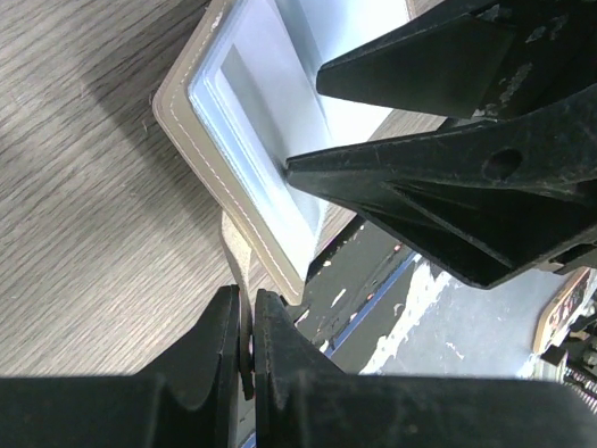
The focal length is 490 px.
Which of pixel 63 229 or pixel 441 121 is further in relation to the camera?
pixel 441 121

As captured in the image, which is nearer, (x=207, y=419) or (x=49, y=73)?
(x=207, y=419)

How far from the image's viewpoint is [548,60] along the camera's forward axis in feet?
0.54

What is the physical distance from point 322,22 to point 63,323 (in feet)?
0.49

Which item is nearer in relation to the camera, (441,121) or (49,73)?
(49,73)

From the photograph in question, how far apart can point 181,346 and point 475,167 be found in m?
0.08

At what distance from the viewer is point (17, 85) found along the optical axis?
5.18 inches

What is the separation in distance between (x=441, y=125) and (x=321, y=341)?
150mm

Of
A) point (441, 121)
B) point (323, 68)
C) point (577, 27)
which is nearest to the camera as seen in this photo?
point (577, 27)

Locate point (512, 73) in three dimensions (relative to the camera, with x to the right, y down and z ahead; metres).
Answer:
(0.071, -0.050, 0.172)

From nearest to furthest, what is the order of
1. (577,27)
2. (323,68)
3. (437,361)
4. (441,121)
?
(577,27) < (323,68) < (441,121) < (437,361)

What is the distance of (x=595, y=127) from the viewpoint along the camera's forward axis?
0.344ft

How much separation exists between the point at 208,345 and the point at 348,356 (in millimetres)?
237

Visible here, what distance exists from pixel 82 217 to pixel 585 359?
13.390ft

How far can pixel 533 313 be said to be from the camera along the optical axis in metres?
0.62

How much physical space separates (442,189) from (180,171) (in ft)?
0.30

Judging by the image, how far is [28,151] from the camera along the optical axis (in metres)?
0.14

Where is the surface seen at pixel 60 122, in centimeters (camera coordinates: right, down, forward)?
(-7.2, -3.1, 14.4)

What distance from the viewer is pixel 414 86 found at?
0.18m

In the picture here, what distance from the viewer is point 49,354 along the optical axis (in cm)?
16.6

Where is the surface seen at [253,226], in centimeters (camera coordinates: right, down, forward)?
(-1.5, 0.1, 15.8)

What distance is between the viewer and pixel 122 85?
154 millimetres

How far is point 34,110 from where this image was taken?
0.14m
